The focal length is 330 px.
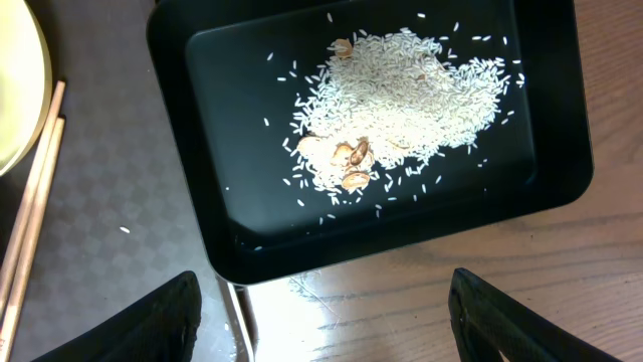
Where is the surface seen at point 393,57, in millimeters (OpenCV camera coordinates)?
(56, -91, 243)

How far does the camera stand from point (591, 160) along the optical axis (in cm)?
23.3

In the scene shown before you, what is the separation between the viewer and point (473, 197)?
0.861ft

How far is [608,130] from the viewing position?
0.270 meters

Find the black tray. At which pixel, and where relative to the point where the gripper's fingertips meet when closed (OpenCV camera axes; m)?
(201, 120), offset (-0.085, -0.078, 0.143)

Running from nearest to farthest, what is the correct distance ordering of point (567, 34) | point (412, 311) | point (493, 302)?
1. point (493, 302)
2. point (567, 34)
3. point (412, 311)

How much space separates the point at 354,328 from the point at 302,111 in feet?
0.592

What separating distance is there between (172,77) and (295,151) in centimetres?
9.7

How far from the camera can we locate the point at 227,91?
9.36 inches

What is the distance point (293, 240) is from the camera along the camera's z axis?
25.3cm

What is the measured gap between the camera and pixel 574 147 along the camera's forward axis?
0.240m

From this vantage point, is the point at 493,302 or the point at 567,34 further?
the point at 567,34

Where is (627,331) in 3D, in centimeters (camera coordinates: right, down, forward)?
(27.8, 13.7, 29.2)

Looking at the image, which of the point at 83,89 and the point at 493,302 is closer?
the point at 493,302

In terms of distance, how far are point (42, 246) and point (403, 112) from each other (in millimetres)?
287

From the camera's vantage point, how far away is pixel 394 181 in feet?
0.837

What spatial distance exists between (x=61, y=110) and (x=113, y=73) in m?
0.045

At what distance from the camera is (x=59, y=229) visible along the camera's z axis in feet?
0.782
